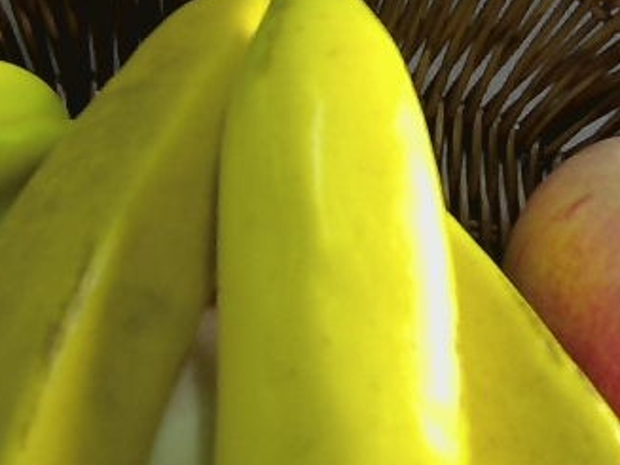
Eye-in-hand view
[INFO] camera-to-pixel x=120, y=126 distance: 0.161 meters
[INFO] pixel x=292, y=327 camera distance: 0.132 meters
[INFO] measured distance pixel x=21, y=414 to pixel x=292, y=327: 0.044 meters
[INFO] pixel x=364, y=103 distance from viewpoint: 0.145 meters
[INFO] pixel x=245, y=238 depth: 0.140 meters
